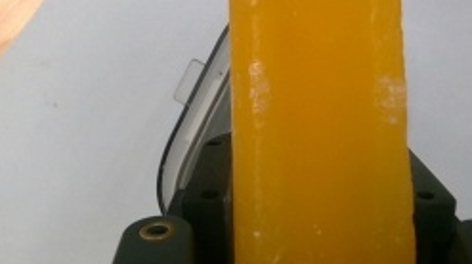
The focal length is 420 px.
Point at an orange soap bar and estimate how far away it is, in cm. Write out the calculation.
Position in the image: (321, 173)
Endpoints: (233, 179), (410, 175)
Apparent size = √((410 - 233)² + (179 - 175)²) = 177 px
True size ≈ 3.3 cm
Depth = focal length · true size / apparent size = 420 · 3.3 / 177 = 7.8 cm
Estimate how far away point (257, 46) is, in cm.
7.6
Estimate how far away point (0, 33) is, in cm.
30.3
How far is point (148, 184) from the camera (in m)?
0.236
